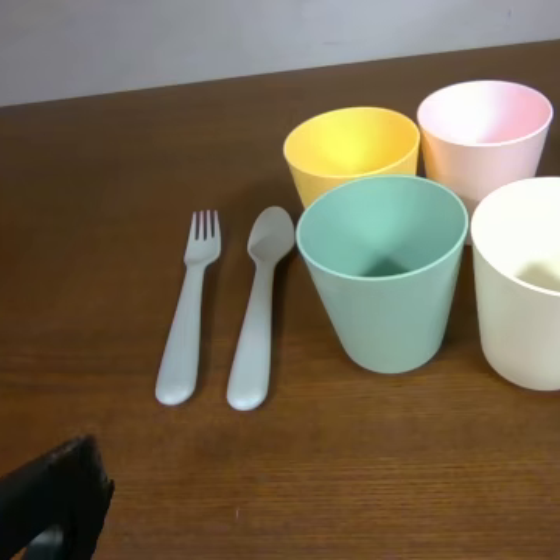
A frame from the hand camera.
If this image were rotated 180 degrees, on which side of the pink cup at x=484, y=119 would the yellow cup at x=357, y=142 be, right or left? Right
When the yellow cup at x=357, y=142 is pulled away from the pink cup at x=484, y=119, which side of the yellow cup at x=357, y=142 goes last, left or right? Right
